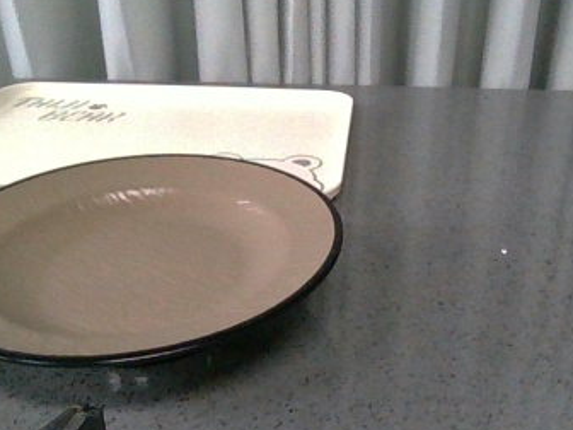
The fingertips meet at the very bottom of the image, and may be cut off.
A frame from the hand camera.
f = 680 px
[INFO] distance from fingertips to the plate at 132,261: 12.4 inches
